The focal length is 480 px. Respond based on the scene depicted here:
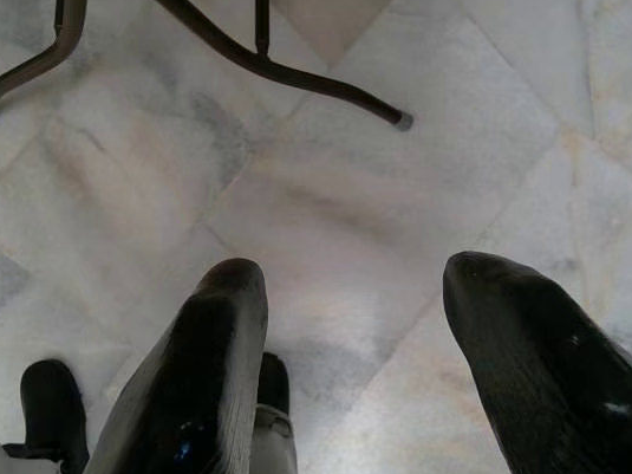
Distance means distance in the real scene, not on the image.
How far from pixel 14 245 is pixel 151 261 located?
198mm

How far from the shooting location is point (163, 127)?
0.694 metres

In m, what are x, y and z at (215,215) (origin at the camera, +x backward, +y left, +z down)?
(-0.673, 0.143, -0.030)

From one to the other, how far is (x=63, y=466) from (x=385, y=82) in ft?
2.196

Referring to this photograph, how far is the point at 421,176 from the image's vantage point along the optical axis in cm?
69.4

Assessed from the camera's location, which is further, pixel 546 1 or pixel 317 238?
pixel 546 1

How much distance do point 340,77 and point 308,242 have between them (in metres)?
0.258

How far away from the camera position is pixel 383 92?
0.716 metres

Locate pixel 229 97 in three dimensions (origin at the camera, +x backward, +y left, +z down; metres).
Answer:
(-0.704, 0.128, -0.207)

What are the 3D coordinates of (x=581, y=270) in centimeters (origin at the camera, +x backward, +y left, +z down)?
(-68.3, -37.9, 4.7)

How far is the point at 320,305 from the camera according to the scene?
2.151 ft

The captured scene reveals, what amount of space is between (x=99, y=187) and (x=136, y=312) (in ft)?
0.621

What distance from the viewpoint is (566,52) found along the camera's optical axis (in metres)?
0.747

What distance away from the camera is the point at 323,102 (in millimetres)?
707

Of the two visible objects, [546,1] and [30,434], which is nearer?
[30,434]

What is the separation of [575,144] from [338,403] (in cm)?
51.6

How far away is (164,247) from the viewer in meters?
0.663

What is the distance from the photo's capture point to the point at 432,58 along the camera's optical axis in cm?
73.2

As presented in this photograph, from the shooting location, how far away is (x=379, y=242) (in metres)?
0.674

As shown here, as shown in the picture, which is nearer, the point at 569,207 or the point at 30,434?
the point at 30,434

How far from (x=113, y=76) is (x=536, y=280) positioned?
2.481ft
